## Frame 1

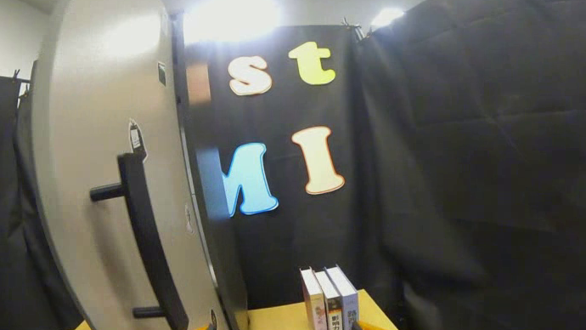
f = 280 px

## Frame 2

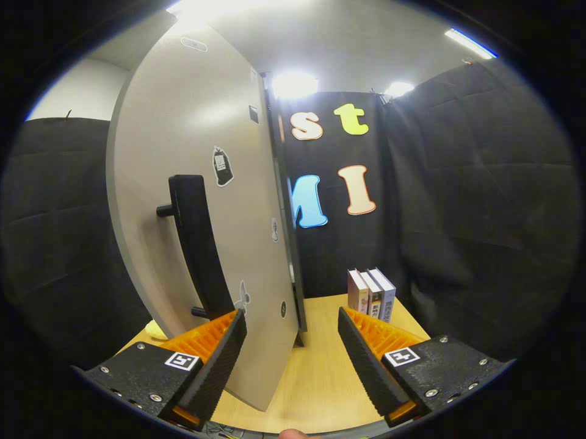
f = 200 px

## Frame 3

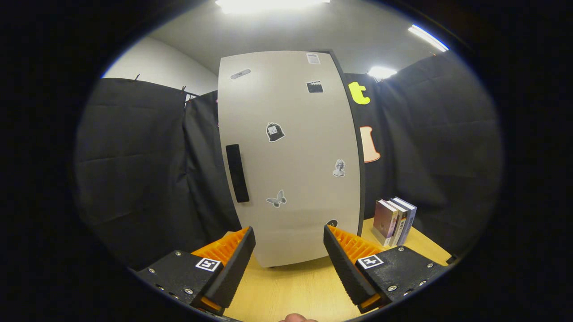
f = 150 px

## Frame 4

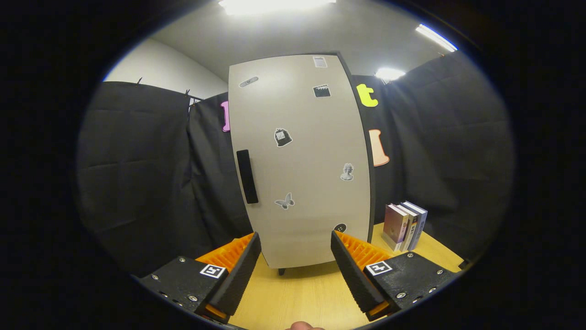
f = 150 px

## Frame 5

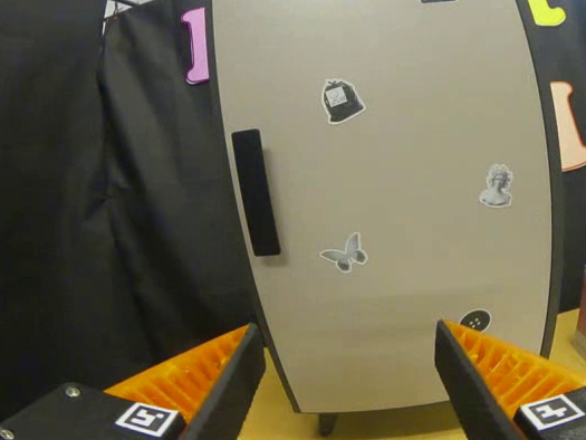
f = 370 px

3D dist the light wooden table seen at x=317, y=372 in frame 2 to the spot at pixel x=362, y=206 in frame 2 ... 90.0 centimetres
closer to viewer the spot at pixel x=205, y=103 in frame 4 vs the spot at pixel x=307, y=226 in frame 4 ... the spot at pixel x=307, y=226 in frame 4
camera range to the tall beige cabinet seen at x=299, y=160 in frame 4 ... 31.9 centimetres
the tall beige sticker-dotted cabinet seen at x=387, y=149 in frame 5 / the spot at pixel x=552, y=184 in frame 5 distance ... 15.4 centimetres
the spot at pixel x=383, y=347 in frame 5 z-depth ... 35.7 centimetres
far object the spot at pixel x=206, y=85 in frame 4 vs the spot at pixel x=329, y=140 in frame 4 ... the spot at pixel x=206, y=85 in frame 4
